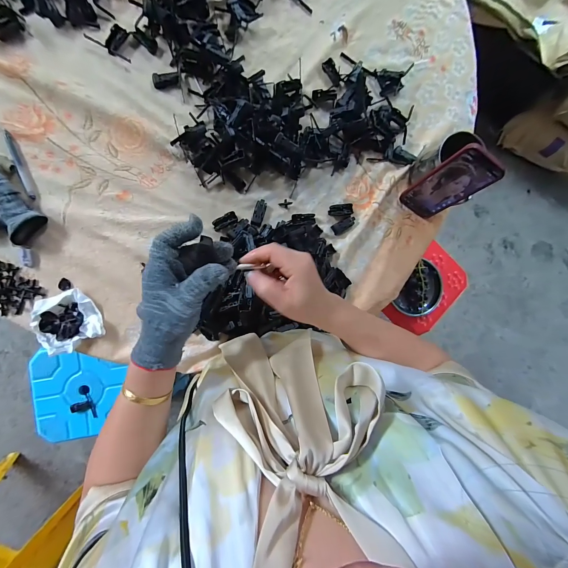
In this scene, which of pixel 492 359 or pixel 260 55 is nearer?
pixel 260 55

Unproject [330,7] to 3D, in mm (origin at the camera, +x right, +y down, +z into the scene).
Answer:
(91, -552, 572)

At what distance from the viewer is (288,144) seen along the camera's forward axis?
0.490m

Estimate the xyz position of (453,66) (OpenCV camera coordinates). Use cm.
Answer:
(35.8, -46.2, 61.7)

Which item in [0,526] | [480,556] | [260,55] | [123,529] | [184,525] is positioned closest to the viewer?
[480,556]

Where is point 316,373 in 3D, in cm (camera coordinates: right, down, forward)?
(3.4, 9.8, 30.0)

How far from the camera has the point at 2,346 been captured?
3.932 ft

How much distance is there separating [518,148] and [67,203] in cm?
214.4

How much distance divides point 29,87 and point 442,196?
76.3 centimetres

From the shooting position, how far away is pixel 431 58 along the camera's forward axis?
0.613m

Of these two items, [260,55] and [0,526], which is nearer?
[260,55]

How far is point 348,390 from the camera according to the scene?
10.25 inches

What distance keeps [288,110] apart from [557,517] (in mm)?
578

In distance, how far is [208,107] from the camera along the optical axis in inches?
20.44

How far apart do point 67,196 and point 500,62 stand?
190.8 centimetres

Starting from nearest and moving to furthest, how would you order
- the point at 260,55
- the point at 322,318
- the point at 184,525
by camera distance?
the point at 184,525
the point at 322,318
the point at 260,55

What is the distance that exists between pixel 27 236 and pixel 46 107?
231 mm

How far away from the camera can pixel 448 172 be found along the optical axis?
1.592 feet

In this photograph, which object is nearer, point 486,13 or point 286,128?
point 286,128

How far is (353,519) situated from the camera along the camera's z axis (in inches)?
6.77

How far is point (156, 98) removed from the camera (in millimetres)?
508

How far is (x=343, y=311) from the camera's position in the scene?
340mm

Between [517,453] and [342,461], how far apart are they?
12.1 centimetres
